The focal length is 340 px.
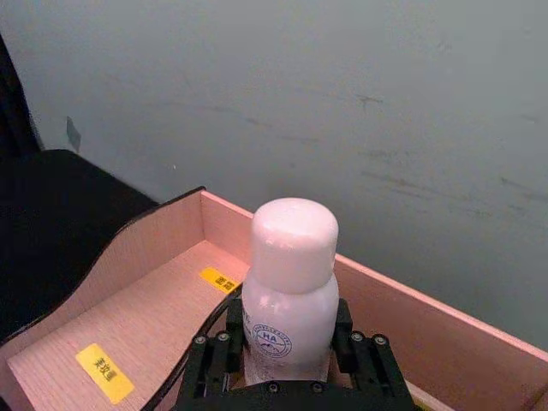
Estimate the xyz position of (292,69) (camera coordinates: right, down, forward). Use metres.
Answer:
(0.018, -0.118, 0.293)

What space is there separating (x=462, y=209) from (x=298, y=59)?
7.00 inches

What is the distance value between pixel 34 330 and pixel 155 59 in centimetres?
32.2

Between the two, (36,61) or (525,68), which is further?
(36,61)

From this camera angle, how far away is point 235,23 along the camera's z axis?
312 millimetres

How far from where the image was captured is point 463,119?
224mm

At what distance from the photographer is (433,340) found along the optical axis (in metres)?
0.205

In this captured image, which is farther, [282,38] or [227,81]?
[227,81]

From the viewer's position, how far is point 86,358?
220mm

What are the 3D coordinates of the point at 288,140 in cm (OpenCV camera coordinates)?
(1.7, -6.3, 32.7)

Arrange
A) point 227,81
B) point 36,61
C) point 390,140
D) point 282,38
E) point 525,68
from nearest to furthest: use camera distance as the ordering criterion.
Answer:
1. point 525,68
2. point 390,140
3. point 282,38
4. point 227,81
5. point 36,61

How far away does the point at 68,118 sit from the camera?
661mm

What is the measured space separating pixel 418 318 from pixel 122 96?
1.578ft

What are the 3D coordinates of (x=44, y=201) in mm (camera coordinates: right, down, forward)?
(-368, -7, 542)

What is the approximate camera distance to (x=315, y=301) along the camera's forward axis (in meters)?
0.127

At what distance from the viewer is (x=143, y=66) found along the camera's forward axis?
43.1cm

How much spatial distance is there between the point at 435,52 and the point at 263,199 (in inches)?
8.86

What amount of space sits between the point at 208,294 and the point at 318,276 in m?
0.169

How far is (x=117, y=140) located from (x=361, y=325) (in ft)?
1.622

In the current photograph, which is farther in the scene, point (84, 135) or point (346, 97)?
point (84, 135)

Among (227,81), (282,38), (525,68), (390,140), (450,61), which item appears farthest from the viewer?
(227,81)

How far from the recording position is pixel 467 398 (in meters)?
0.207

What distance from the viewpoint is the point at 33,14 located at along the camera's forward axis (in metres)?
0.568
